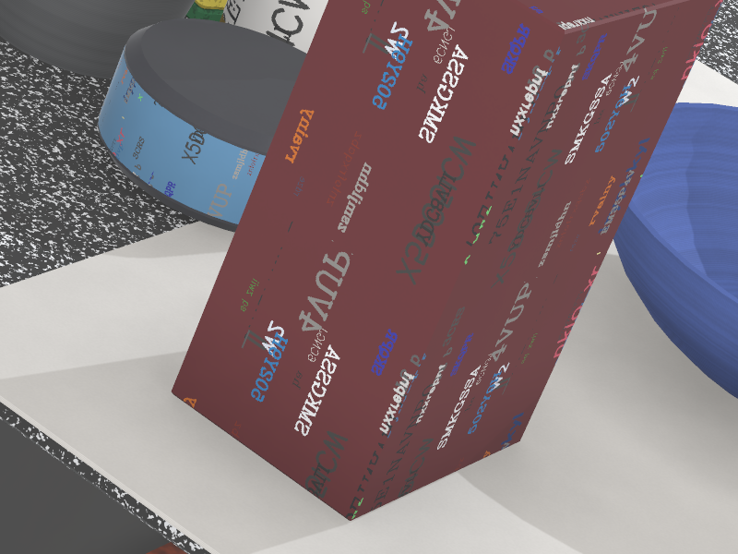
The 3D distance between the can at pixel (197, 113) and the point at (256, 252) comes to 12.2 cm.
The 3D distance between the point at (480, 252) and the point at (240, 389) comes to 8.6 cm.
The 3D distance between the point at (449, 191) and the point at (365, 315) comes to 4.5 cm.
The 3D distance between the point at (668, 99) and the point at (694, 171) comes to 21.0 cm.
